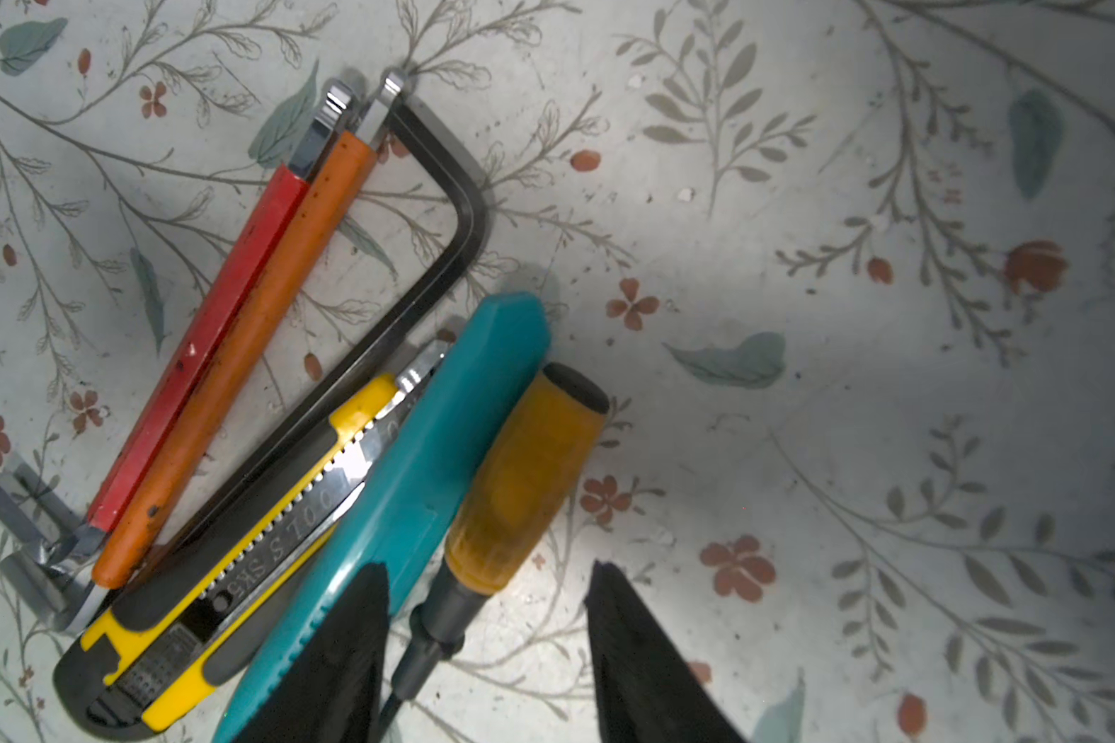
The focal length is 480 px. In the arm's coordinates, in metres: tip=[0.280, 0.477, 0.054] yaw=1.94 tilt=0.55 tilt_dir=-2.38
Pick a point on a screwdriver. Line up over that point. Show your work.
Screwdriver: pixel (549, 436)
Going straight down, the gripper lands at: (505, 543)
Offset right in the picture ~ 0.012 m
Offset up in the picture ~ 0.024 m
Picture right, in the arm's axes = (cos(yaw), sin(yaw)) = (cos(1.94), sin(1.94)) = (-0.361, 0.933)
Picture up, in the arm's axes = (-sin(yaw), cos(yaw)) = (-0.933, -0.361)
Move = offset right * picture right + offset up * picture up = 0.012 * (-0.361, 0.933) + 0.024 * (-0.933, -0.361) = (-0.027, 0.003) m
Target = tip + move = (0.280, 0.477) + (-0.027, 0.003) = (0.253, 0.480) m
Distance to move = sqrt((-0.027)**2 + 0.003**2) = 0.027 m
Lined up to begin with (within 0.02 m)? 0.027 >= 0.02, so no
